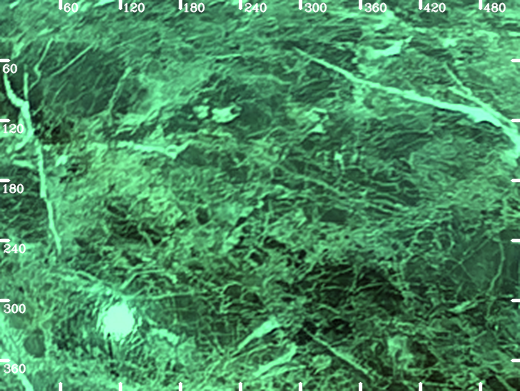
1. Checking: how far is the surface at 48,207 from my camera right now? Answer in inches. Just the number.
11.9
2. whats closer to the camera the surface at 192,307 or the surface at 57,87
surface at 192,307
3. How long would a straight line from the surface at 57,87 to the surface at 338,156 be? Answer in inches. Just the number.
8.0
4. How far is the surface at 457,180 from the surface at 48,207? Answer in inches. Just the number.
9.4
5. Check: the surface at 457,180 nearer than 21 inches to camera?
yes
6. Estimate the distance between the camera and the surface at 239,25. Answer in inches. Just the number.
13.0
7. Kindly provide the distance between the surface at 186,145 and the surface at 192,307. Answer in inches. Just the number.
3.8
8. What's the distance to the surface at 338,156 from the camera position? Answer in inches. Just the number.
10.9
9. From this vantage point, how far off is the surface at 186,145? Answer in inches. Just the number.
11.8
